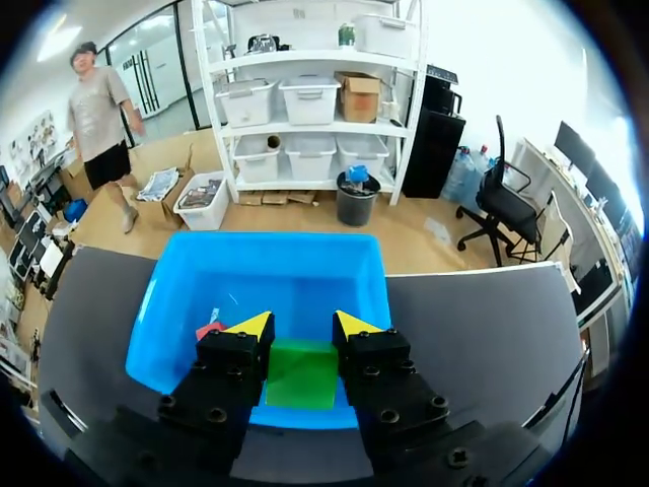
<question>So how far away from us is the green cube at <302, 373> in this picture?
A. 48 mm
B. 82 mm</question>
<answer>B</answer>
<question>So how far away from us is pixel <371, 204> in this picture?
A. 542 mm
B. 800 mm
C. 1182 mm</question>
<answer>C</answer>
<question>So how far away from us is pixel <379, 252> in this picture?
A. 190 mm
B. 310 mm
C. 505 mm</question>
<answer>A</answer>
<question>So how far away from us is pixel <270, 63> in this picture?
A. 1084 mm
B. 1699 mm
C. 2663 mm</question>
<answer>A</answer>
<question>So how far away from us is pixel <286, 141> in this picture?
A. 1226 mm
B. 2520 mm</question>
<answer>A</answer>
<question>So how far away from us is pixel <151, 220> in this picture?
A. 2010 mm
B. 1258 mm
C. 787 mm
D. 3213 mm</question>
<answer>B</answer>
